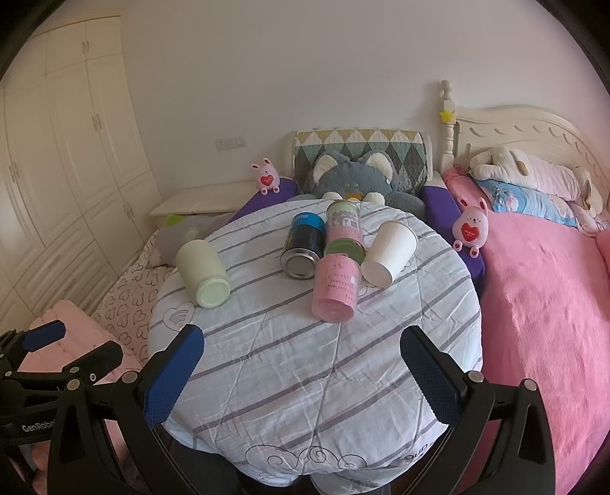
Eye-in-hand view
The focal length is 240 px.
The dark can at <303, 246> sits 35.2 centimeters from the camera.
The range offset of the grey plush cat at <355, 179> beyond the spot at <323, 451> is 77.0 centimeters.
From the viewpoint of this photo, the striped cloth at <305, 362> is 26.3 centimeters away.
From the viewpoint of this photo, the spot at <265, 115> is 120.3 centimeters away.
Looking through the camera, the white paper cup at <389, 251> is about 31.5 centimeters away.
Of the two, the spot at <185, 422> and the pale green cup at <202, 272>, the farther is the pale green cup at <202, 272>.
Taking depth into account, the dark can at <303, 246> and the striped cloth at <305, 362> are 16.9 centimeters apart.
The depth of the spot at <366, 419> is 19.3 centimeters.
